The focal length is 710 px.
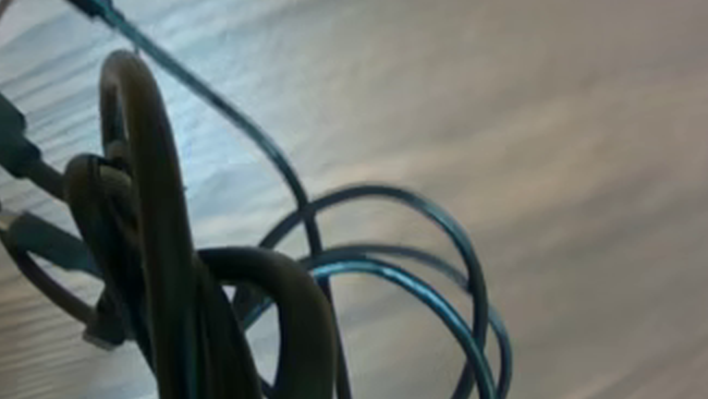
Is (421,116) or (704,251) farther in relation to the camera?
(704,251)

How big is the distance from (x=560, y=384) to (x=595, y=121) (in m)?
0.16

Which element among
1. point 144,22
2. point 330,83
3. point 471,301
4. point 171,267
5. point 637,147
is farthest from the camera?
point 637,147

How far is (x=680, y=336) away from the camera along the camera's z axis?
18.51 inches

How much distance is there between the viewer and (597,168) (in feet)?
1.48

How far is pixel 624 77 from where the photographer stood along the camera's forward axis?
0.46 metres

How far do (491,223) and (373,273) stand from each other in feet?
0.25

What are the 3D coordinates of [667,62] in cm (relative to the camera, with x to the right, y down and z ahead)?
(18.5, -8.2, 47.1)

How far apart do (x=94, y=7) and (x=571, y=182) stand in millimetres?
286

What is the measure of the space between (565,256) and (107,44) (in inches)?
11.20

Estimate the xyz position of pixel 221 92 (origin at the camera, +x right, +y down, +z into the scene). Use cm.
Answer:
(-6.9, -5.5, 36.4)

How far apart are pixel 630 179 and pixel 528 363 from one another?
12.7cm

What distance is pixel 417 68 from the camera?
1.336 feet

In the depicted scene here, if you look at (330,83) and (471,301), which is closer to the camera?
(330,83)

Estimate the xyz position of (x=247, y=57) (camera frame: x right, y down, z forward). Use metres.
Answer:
(-0.057, -0.074, 0.370)

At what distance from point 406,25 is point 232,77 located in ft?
0.34

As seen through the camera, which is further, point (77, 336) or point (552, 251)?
point (552, 251)

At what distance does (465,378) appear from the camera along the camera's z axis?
16.24 inches

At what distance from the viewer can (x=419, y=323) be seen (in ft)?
1.32

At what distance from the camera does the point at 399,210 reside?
0.40 metres

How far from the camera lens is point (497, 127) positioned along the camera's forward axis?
0.42 meters

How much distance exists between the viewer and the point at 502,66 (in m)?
0.43

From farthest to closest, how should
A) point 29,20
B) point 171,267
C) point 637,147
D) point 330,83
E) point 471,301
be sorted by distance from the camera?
1. point 637,147
2. point 471,301
3. point 330,83
4. point 29,20
5. point 171,267
